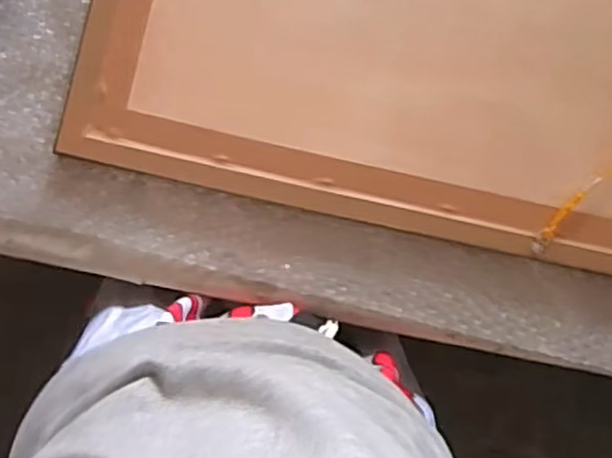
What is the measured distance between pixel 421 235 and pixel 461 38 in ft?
0.590

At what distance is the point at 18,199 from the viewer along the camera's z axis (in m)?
0.592

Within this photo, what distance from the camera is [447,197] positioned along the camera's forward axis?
0.611 metres

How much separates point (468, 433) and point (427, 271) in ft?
3.181

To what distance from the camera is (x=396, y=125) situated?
61.9 centimetres

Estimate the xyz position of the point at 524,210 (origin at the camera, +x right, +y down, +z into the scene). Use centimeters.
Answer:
(19.2, -1.9, 61.5)

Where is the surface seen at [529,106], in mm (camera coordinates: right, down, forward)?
(201, -112, 618)

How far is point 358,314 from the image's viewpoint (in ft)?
2.029

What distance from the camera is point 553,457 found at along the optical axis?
4.587ft

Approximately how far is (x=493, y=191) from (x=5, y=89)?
427 millimetres

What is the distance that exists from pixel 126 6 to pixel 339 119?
205 millimetres

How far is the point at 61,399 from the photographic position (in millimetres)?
469

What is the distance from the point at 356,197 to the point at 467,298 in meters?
0.131

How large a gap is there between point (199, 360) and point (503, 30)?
0.397m

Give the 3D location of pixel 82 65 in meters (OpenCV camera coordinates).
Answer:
(-0.186, -0.139, 0.582)

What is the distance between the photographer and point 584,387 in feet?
4.466

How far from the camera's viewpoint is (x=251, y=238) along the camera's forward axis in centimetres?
60.3

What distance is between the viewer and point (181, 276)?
0.605 m
